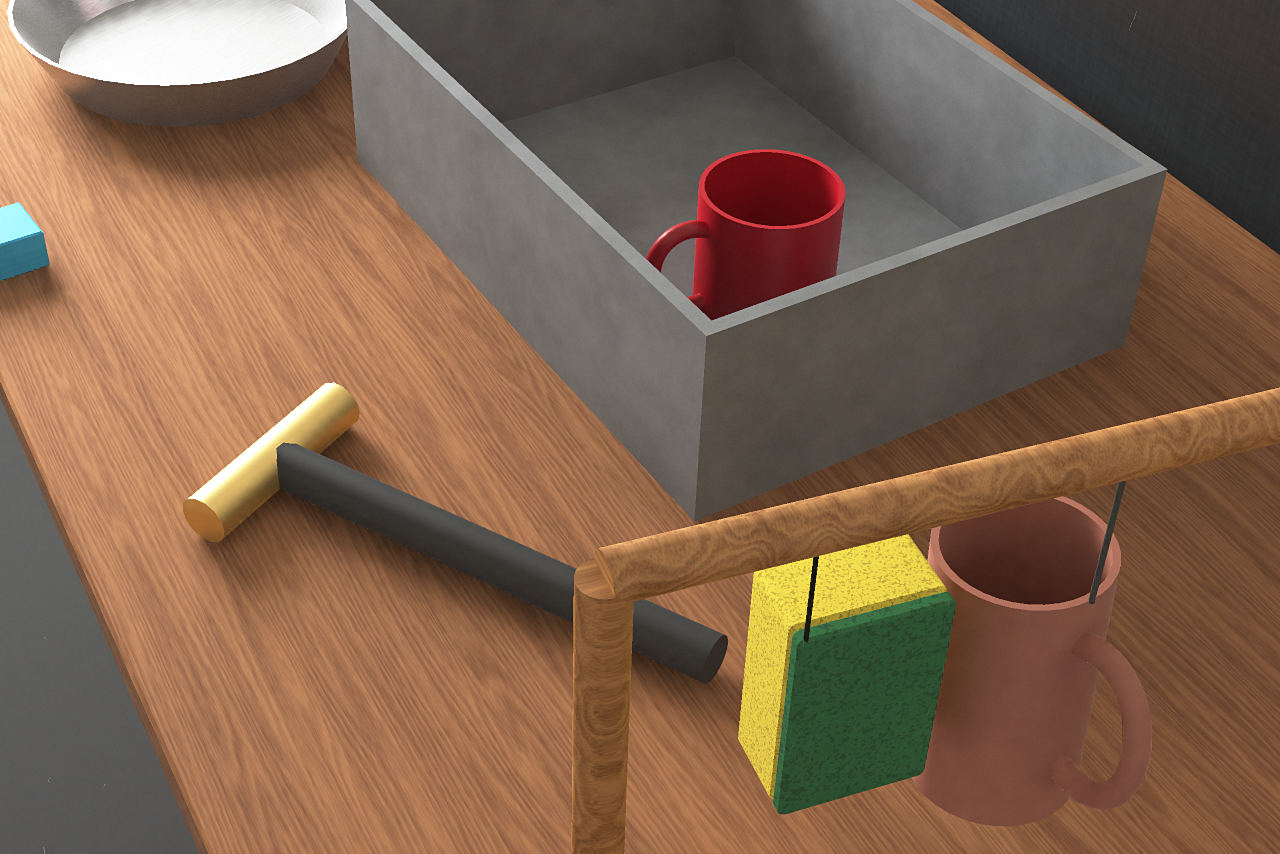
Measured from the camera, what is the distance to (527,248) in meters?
1.038

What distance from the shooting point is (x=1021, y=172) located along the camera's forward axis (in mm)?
1111

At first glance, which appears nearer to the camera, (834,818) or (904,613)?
(904,613)

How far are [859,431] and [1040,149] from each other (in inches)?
8.57

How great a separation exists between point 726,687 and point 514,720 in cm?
10.1

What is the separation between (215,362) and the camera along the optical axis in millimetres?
1059

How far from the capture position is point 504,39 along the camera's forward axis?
1.223m

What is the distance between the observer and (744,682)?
0.666 meters

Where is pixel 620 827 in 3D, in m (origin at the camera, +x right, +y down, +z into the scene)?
(-0.006, 0.132, 0.622)

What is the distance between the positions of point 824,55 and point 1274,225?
323 millimetres

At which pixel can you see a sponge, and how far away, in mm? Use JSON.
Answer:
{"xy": [845, 672], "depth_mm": 624}

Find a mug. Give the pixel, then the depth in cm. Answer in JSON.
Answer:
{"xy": [757, 251], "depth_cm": 102.5}

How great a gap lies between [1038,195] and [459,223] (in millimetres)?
341

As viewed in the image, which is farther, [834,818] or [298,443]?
[298,443]

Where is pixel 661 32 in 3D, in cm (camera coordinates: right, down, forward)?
(1.5, -27.1, 129.2)

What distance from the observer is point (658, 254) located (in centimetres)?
103.4

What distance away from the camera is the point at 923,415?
1.026 m

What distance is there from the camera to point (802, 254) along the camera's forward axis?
1029 millimetres

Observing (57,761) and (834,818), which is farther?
(57,761)
